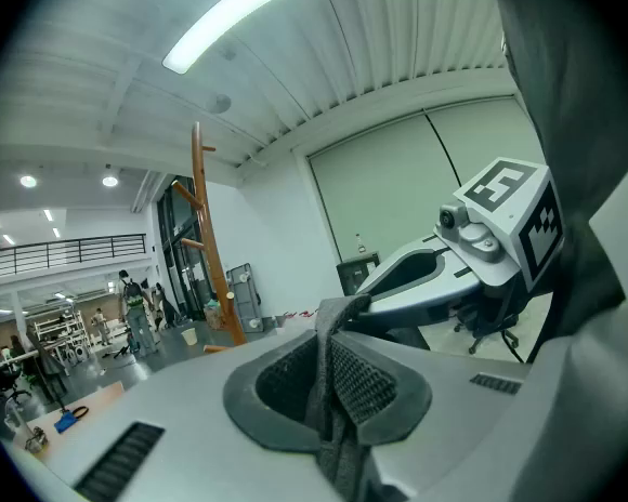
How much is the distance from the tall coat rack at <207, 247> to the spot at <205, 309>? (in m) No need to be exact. 3.7
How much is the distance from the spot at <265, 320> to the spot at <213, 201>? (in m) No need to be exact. 2.4
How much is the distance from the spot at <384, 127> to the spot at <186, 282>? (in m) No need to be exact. 5.6
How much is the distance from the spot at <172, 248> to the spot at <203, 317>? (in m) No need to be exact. 2.2
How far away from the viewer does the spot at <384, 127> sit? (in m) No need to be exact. 1.8
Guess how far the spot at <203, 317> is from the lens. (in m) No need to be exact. 3.9
